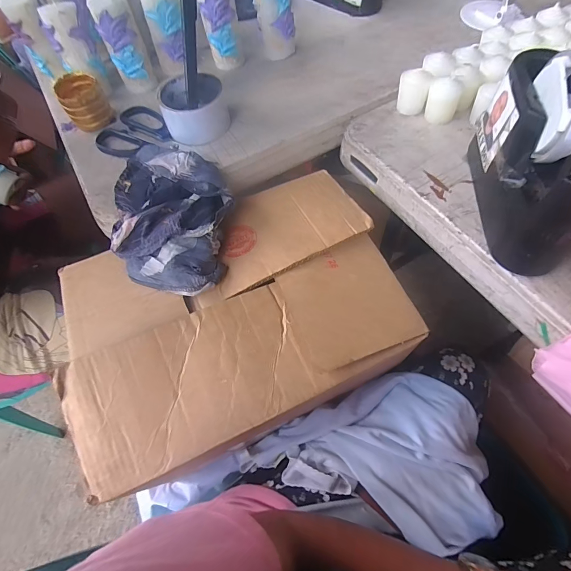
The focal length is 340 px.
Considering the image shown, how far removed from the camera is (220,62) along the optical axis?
528mm

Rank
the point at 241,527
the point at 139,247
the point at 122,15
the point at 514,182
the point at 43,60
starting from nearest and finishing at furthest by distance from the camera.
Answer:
the point at 241,527 → the point at 514,182 → the point at 139,247 → the point at 122,15 → the point at 43,60

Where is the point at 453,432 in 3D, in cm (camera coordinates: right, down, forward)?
(19.6, 17.2, 40.0)

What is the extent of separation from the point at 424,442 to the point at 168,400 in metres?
0.28

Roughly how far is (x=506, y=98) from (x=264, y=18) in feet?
1.21

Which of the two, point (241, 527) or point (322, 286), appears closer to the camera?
point (241, 527)

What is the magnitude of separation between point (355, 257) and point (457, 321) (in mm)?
824

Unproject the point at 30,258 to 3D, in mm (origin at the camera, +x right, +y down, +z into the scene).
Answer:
(-513, -55, 687)

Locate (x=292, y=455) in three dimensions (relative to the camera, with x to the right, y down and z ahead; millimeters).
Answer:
(8, 199, 402)

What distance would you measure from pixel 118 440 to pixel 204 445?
0.259 ft

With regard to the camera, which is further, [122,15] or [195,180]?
[122,15]

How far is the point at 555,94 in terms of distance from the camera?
0.27 meters

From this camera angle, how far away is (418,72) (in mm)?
420

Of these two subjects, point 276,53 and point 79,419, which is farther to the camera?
point 276,53

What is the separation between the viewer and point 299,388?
34.1cm

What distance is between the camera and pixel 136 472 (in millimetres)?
314

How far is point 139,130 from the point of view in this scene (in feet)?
1.51

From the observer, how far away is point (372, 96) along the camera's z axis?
1.595 ft

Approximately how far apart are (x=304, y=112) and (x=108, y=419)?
0.44 meters

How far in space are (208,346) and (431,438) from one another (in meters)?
0.27

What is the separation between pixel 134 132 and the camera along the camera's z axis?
0.46m

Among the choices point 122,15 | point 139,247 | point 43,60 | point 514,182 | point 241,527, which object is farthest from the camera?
point 43,60

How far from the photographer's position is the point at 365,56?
53.4 cm
